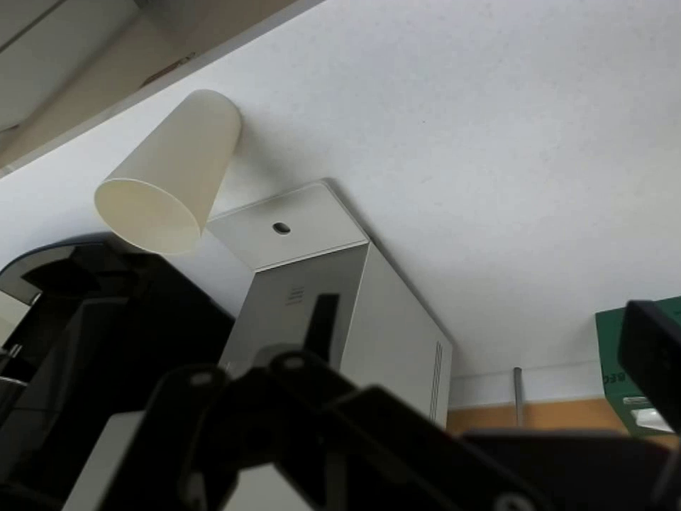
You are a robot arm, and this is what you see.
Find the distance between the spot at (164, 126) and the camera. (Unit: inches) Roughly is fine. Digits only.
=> 19
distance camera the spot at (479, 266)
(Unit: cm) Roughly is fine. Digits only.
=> 62
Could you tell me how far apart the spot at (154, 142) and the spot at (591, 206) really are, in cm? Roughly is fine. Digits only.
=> 42
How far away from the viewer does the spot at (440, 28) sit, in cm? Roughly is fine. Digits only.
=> 42
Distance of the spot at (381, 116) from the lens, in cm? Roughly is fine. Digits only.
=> 50
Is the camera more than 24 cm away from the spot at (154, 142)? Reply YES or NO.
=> YES
